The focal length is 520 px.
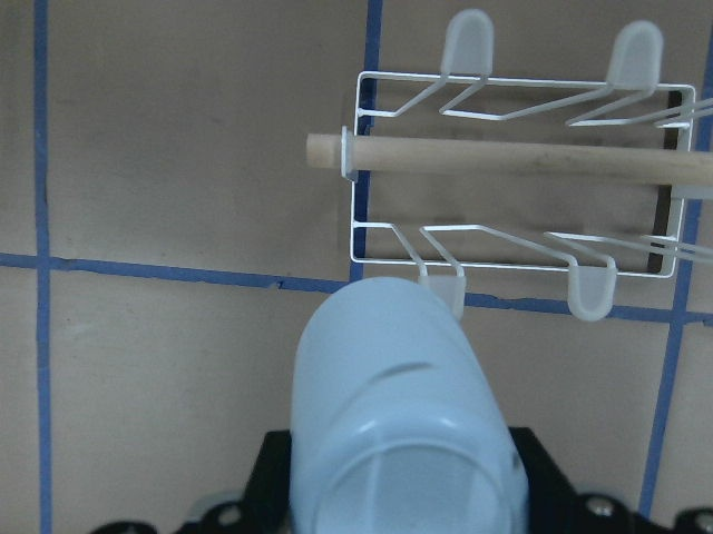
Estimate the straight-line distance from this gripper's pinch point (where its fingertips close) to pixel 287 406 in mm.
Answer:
255

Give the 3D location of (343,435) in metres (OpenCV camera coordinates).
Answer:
(-0.003, 0.037, 0.114)

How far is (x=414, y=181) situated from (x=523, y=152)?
0.18m

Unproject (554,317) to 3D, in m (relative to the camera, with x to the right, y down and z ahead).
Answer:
(0.144, 0.037, 0.383)

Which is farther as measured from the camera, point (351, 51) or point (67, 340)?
point (67, 340)

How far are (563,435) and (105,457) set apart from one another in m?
0.36

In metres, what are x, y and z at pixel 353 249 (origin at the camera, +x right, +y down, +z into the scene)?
(-0.004, -0.013, 0.373)

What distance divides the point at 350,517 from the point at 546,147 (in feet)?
0.50

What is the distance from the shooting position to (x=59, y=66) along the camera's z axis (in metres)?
0.37

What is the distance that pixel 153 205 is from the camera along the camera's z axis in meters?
0.38

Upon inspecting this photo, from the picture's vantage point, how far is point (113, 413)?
408 millimetres

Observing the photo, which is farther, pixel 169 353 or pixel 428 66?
pixel 169 353

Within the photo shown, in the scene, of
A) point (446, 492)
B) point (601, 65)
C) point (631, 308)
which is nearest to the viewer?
point (446, 492)

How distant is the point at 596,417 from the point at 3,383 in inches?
18.19

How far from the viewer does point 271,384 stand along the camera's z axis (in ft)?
1.31

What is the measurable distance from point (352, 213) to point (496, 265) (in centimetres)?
11.0

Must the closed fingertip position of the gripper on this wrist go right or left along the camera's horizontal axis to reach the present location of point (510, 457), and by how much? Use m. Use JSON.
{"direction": "right", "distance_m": 0.023}

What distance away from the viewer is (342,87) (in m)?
0.37

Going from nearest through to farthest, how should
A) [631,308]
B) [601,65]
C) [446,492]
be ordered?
[446,492] → [601,65] → [631,308]

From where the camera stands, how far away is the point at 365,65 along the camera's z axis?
363 mm

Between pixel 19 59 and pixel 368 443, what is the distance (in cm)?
40.6

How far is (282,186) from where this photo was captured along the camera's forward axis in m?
0.38

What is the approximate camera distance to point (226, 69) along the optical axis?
368mm

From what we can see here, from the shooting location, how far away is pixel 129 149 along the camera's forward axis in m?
0.38

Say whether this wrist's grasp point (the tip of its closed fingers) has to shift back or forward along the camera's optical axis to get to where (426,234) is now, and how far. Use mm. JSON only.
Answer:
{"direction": "forward", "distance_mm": 215}

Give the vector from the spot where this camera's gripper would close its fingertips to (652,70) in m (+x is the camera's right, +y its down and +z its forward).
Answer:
(0.105, -0.136, 0.045)
